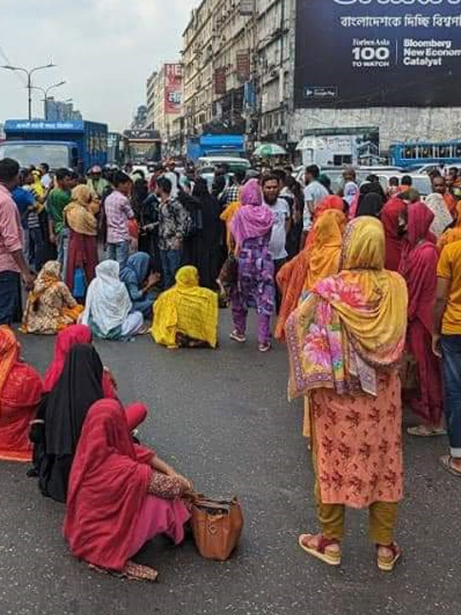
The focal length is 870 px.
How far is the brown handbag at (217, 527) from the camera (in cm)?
408.2
